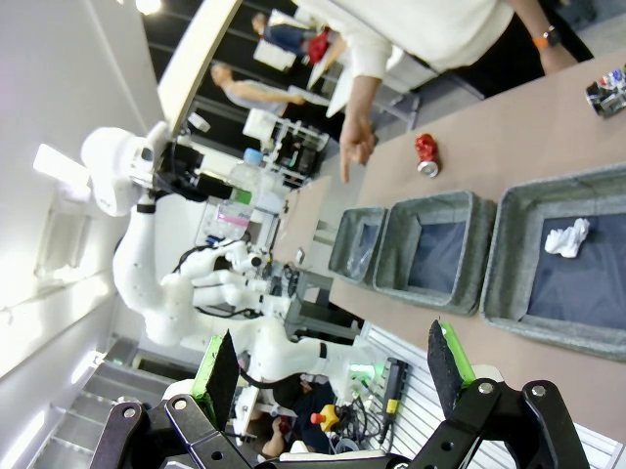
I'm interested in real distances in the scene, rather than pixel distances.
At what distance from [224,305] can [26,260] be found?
4.966 ft

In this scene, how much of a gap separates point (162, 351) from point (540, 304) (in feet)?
18.826

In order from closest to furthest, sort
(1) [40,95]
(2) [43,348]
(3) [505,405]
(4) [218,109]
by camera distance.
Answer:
(3) [505,405] → (1) [40,95] → (2) [43,348] → (4) [218,109]

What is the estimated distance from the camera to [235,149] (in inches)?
240.41

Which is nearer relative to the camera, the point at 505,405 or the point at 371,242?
the point at 505,405

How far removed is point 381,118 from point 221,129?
10.937 ft

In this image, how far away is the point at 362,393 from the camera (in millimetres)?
1049

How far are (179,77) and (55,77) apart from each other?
3.459m

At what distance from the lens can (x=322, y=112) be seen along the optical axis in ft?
12.051

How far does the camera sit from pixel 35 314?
215.6 centimetres

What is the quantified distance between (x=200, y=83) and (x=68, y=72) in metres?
3.705

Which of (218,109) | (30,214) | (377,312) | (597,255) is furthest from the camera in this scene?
(218,109)

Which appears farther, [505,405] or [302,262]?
[302,262]

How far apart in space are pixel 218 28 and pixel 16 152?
13.066ft

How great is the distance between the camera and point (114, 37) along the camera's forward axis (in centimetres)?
223.7

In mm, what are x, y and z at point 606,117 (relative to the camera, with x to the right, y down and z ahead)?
(479, -201, 412)

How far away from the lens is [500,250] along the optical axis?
0.513 m

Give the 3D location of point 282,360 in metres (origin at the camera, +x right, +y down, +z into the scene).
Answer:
(-0.082, 0.340, 0.997)

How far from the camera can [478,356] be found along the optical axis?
568 millimetres

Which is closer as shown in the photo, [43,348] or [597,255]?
[597,255]

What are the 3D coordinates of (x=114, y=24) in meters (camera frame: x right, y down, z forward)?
(-1.515, -1.680, 2.128)

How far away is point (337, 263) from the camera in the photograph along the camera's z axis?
3.896 feet

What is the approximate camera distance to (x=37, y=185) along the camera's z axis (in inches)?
75.69
